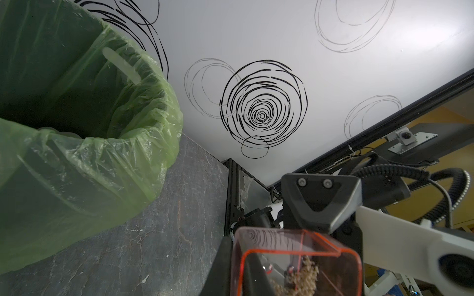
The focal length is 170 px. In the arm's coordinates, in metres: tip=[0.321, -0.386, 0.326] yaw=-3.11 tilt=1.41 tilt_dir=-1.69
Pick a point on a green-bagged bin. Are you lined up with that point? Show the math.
Green-bagged bin: pixel (81, 82)
Where the gripper would land if lowered vertically: (235, 243)
Gap right in the image ≈ -0.179 m
Gap up in the image ≈ 0.218 m
Image right, in the arm's axes = (cos(yaw), sin(yaw)) = (cos(-3.11), sin(-3.11)) = (-1.000, -0.032)
Image up, in the arm's axes = (-sin(yaw), cos(yaw)) = (0.032, -1.000)
Move = gap right × image right + gap up × image up = -0.179 × (-1.000, -0.032) + 0.218 × (0.032, -1.000) = (0.186, -0.212) m
Goal = tip + move = (0.321, -0.386) + (0.186, -0.212) = (0.507, -0.598) m
Length of the move = √(0.186² + (-0.212)²) = 0.282 m
Lined up (within 0.02 m)? 0.282 ≥ 0.02, so no
